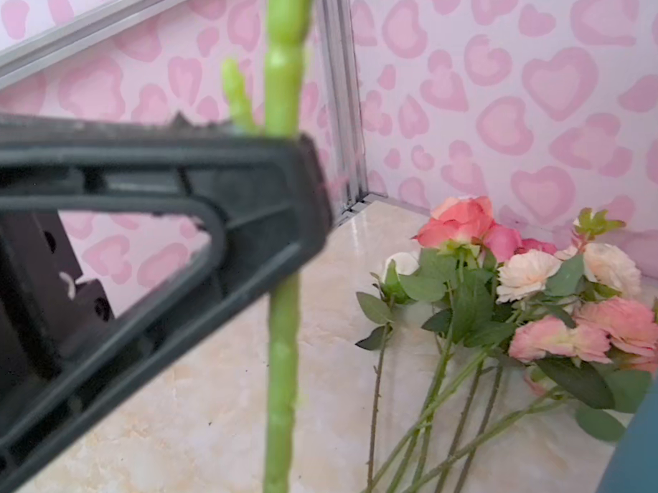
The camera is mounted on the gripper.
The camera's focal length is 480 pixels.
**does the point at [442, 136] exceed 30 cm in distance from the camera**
yes

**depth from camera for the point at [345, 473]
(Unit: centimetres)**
I'd say 48.5 cm.

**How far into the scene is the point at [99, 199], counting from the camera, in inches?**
Looks like 2.4 in.

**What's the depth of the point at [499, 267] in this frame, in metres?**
0.608 m or so.

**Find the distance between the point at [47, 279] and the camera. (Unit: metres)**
The depth is 0.088 m.

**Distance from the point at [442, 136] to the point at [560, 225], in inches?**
I get 7.2 in.

